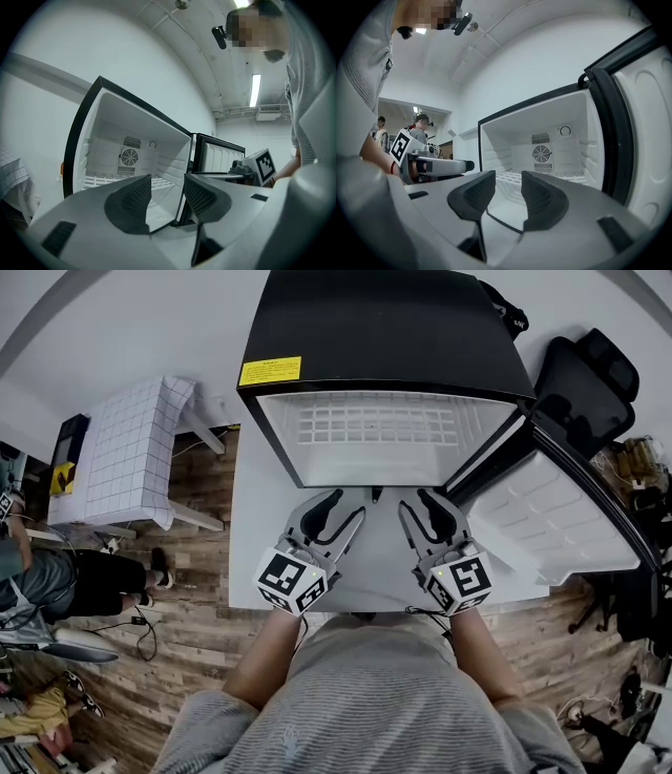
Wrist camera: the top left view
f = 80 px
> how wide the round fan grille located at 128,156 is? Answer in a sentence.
Side to side, the width of the round fan grille located at 128,156 is about 3 inches.
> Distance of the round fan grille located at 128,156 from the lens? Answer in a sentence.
Relative to the camera, the round fan grille located at 128,156 sits at a depth of 14 inches.
